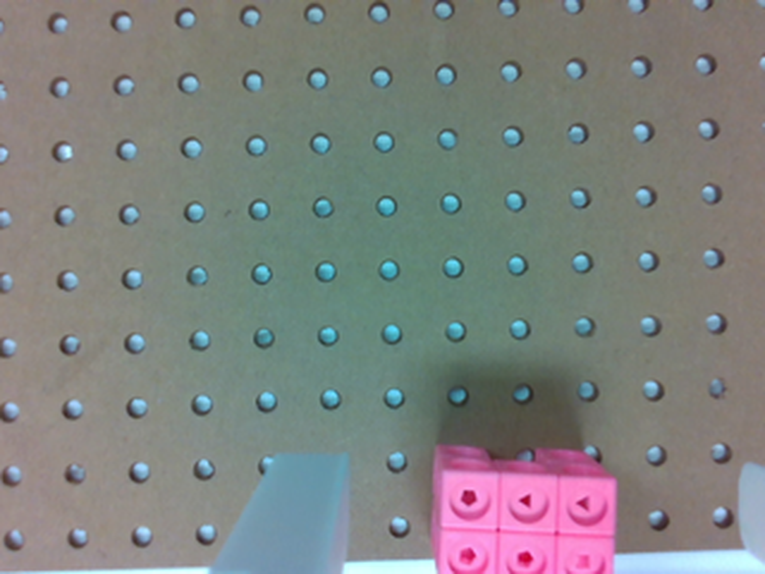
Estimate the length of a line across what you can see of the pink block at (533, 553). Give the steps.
Actual size ~ 1.9 cm
Edges: (498, 553), (555, 553)
Size in pixels = 555 - 498 = 57 px
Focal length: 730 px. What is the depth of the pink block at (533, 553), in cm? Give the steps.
Depth = focal length * actual size / size in pixels = 730 * 1.9 / 57 = 24.3 cm
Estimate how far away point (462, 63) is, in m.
0.29
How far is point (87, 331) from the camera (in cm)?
29.0
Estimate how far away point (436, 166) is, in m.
0.29
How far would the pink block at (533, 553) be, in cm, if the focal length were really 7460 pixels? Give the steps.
Depth = focal length * actual size / size in pixels = 7460 * 1.9 / 57 = 248.7 cm
